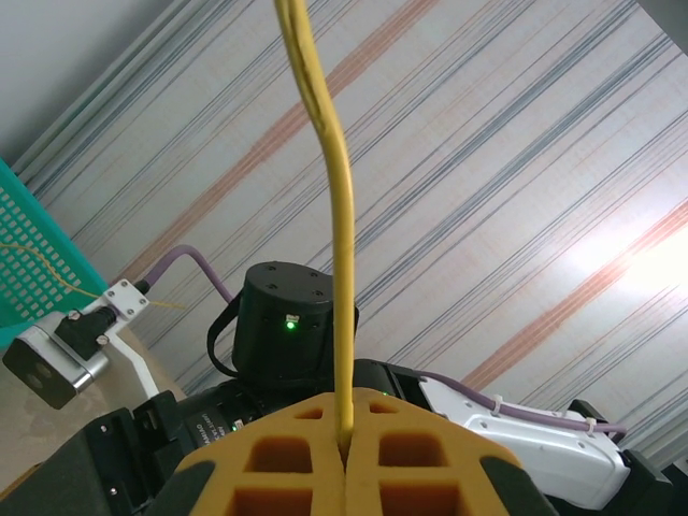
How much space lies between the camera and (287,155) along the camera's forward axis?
2.309ft

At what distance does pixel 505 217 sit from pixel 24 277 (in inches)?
26.80

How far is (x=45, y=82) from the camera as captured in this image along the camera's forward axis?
0.689 meters

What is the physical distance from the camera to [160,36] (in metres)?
0.690

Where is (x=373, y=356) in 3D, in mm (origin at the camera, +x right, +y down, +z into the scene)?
(57, 171, 709)

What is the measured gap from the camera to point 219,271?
72.1cm

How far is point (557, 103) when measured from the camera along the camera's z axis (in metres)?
0.661

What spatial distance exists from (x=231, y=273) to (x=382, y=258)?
0.849ft

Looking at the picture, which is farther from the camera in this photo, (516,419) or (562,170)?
(562,170)

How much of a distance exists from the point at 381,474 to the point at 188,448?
16.1 cm

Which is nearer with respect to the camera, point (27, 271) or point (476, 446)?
point (476, 446)

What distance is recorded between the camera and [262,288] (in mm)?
230

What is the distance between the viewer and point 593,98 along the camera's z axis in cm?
65.5

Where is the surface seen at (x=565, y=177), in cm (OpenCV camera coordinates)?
(36.3, -12.4, 66.7)

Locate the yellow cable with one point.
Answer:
(342, 215)

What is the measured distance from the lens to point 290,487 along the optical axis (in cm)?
5.9

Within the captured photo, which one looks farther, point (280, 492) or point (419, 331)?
point (419, 331)

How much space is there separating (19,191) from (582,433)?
0.654 meters
